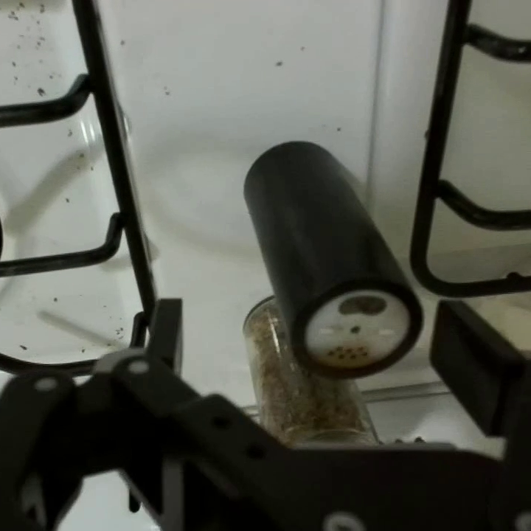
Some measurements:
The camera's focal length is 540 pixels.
> Guess how far the slim matte-black cylinder is from the lens. (in inches) Round it. Return JSON.
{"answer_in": 6}
> Please check if the slim matte-black cylinder's width goes beyond 1 inch. Return JSON.
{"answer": true}
